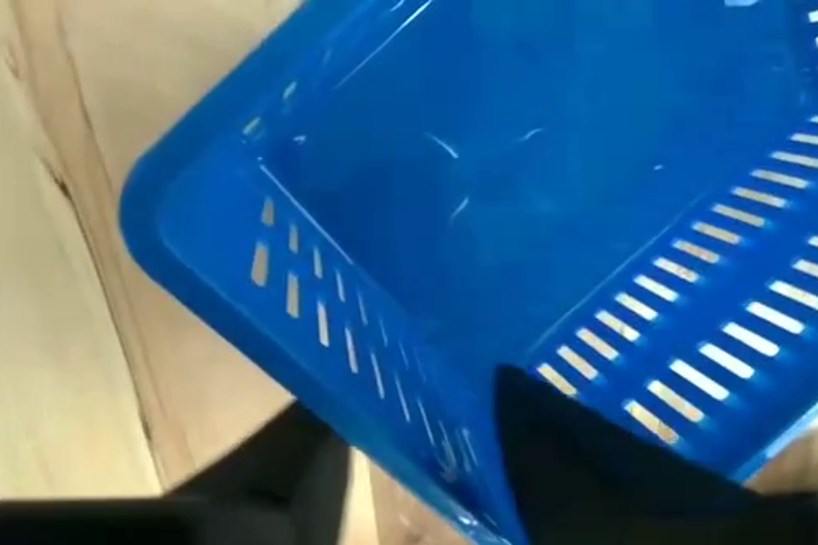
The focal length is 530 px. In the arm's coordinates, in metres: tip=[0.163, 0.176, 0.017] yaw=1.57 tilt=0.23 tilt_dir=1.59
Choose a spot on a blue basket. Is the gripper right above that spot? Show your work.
Blue basket: at (557, 187)
Spot straight below the gripper: (431, 387)
Gap right in the picture: about 0.041 m
Gap up in the picture: about 0.035 m
Picture right, in the arm's axes = (cos(yaw), sin(yaw)) = (cos(1.57), sin(1.57)) = (0.001, 1.000)
Picture up, in the arm's axes = (-sin(yaw), cos(yaw)) = (-1.000, 0.001)
Move = gap right * picture right + gap up * picture up = 0.041 * (0.001, 1.000) + 0.035 * (-1.000, 0.001) = (-0.035, 0.041) m
Target = tip + move = (0.163, 0.176) + (-0.035, 0.041) = (0.128, 0.217) m
Length of the move = sqrt((-0.035)^2 + 0.041^2) = 0.054 m
Lined up (within 0.02 m)? 0.054 >= 0.02, so no
